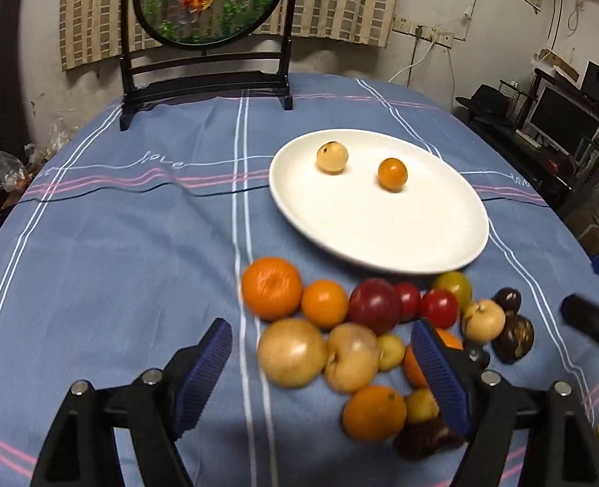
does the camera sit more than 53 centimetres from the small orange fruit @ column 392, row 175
no
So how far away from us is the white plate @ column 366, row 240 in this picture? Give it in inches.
10.5 inches
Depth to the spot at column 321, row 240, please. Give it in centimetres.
22.3 centimetres
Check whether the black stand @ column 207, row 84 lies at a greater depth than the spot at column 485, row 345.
yes
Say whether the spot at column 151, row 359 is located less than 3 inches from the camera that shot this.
no
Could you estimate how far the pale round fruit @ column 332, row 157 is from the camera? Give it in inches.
12.6 inches
